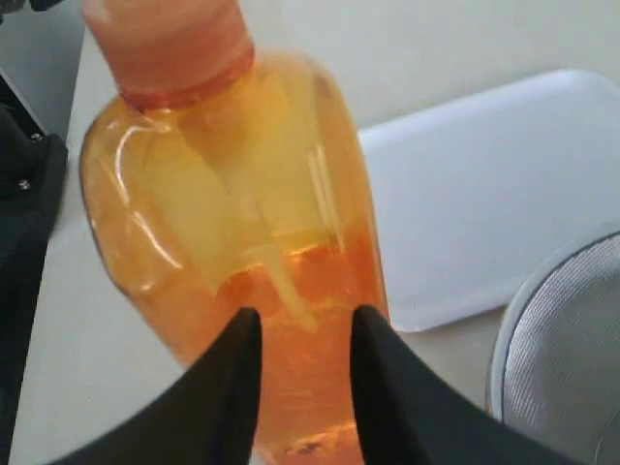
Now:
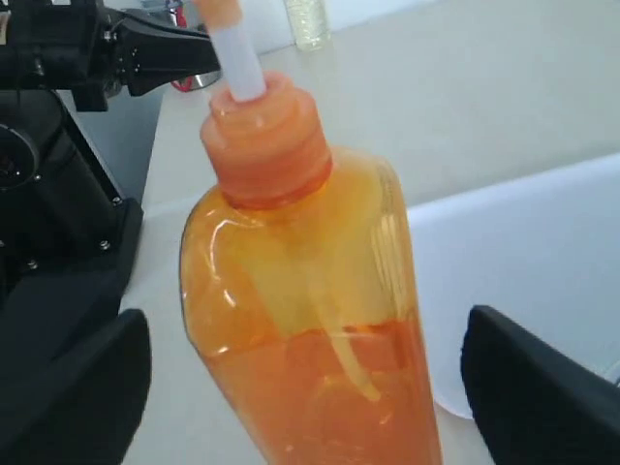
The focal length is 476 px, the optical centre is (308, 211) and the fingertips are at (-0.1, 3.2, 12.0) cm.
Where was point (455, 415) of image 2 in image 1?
[410, 332]
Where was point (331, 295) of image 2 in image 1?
[261, 212]
